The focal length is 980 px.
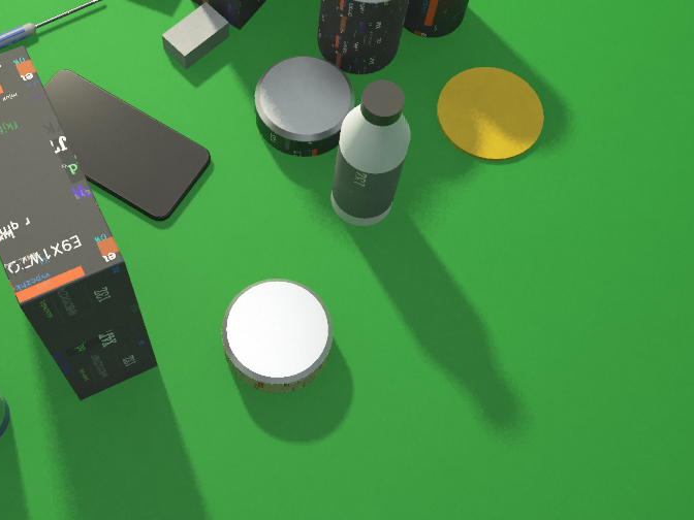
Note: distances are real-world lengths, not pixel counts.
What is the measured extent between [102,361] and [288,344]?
138mm

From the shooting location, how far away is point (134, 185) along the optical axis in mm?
809

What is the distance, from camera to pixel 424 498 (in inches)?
29.01

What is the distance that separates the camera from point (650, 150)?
2.865ft

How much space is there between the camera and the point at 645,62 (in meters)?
0.910

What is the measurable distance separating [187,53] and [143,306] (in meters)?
0.231

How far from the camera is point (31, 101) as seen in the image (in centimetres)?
60.3

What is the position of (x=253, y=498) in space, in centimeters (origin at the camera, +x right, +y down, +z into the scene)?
(-6.9, 17.8, 72.6)

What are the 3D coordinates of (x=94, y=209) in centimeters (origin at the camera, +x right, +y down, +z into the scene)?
(-15.0, -3.0, 57.8)

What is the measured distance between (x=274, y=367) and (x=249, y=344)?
0.026m

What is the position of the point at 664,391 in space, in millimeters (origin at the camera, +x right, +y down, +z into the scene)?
(251, 104, 786)

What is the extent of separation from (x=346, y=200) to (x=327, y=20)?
0.528 ft

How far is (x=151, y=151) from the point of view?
0.823 meters

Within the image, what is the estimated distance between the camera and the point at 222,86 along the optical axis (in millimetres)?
863

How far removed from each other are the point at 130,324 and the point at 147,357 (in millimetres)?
79

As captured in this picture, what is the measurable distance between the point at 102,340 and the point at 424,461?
0.857 feet

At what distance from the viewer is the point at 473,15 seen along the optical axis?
915mm

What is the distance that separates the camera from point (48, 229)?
0.570m
